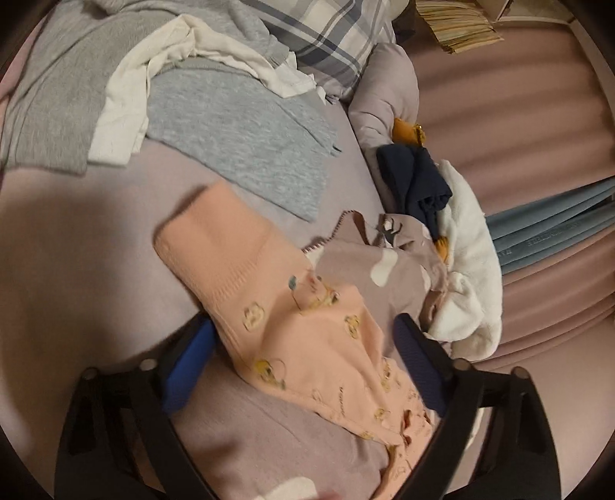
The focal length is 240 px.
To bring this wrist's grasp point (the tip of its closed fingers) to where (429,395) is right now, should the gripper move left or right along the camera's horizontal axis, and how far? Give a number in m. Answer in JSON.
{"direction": "right", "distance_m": 0.045}

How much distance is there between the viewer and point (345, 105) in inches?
17.73

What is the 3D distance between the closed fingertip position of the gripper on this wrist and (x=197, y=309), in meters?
0.061

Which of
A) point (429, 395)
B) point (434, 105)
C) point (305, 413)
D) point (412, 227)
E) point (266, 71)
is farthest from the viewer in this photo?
point (434, 105)

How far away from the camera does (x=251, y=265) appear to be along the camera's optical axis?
12.2 centimetres

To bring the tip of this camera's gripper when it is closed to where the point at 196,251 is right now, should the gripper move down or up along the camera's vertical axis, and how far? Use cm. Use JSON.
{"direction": "up", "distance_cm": 3.5}

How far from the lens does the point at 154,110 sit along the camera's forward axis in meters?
0.098

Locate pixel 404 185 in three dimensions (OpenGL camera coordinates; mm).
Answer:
(197, 135, -440)

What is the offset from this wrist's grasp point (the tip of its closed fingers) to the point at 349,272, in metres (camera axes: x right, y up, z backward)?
(0.043, 0.012, -0.114)

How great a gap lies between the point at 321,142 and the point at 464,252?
45.2 cm

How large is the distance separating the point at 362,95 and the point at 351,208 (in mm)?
291

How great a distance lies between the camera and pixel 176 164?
115 millimetres

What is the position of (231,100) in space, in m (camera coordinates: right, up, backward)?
(-0.058, 0.114, -0.145)

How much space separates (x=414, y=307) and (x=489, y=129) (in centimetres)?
111.3

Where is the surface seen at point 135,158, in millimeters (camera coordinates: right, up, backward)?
(-91, 49, -93)

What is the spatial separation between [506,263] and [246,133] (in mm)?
1428

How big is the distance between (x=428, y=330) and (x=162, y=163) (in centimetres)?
57.9

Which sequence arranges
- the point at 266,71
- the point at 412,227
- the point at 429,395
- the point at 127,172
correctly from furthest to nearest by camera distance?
the point at 412,227 → the point at 266,71 → the point at 127,172 → the point at 429,395

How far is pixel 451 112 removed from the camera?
0.867 meters

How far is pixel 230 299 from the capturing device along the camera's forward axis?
0.355ft

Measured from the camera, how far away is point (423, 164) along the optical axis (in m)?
0.462

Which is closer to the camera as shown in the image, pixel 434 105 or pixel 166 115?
pixel 166 115

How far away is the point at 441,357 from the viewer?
71 mm

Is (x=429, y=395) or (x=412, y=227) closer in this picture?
(x=429, y=395)

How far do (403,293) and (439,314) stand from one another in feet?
0.744

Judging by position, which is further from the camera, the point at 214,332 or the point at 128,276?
the point at 214,332

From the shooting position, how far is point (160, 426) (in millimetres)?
39
